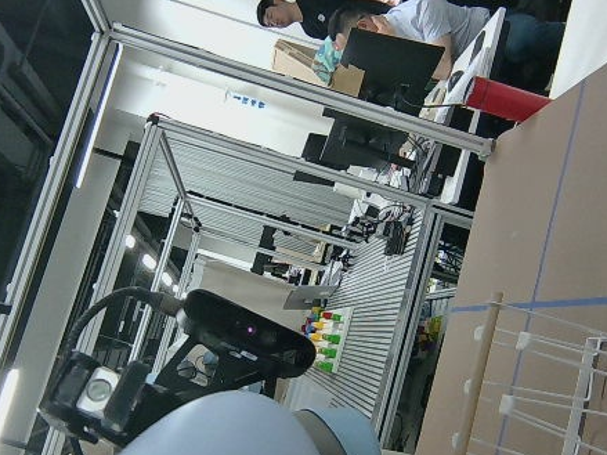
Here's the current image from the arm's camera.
Question: Depth of the spot at pixel (x=418, y=267) from the viewer (cm)?
Answer: 204.5 cm

Question: How far away does the spot at pixel (x=541, y=277) sit from the point where this was shot (cm)?
Answer: 104.4 cm

Question: If I'm looking through this camera, how far away is the spot at pixel (x=167, y=433) (cm)?
Answer: 21.1 cm

Question: the camera and the spot at pixel (x=385, y=268) less than 120 cm apart?
Answer: no

Question: Checking: how far is the spot at pixel (x=585, y=266) from my camera right now (cm)?
Answer: 91.5 cm

Question: Taking depth into account, what's the distance between the spot at pixel (x=418, y=267) and the spot at pixel (x=167, y=433) (cm)?
Answer: 188.1 cm

